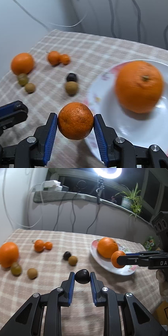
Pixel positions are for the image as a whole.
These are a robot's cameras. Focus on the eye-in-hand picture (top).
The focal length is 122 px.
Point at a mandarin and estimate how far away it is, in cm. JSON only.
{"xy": [75, 123], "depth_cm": 10.5}
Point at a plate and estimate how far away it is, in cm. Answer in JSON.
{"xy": [148, 131], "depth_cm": 14.1}
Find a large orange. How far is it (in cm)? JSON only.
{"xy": [140, 86], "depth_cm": 12.8}
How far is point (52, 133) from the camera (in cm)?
9.4
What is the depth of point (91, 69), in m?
0.260
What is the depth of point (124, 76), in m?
0.146
